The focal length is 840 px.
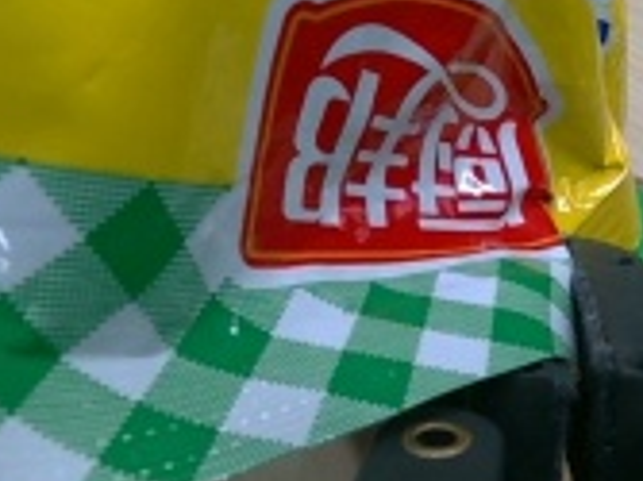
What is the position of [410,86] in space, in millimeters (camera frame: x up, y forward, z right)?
(16, 86, 9)

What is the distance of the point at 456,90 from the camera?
0.291 ft

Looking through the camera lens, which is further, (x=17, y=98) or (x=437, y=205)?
(x=437, y=205)

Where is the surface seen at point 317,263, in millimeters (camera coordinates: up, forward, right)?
(-2, 86, 0)

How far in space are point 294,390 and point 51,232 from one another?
2.4 centimetres

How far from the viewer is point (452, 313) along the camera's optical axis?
0.084 metres

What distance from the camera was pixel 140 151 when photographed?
7.2cm

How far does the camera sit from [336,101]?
0.083m

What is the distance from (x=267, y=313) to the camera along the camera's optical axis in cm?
8.1

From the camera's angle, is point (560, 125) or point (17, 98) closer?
point (17, 98)

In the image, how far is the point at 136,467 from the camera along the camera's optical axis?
69mm

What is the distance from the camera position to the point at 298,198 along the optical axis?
84 mm

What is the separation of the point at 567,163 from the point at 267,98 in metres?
0.043

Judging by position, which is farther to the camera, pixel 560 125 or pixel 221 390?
pixel 560 125

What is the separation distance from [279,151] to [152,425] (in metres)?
0.027

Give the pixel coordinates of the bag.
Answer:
(140,178)

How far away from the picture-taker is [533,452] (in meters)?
0.076

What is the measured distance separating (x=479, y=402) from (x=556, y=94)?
0.038 meters
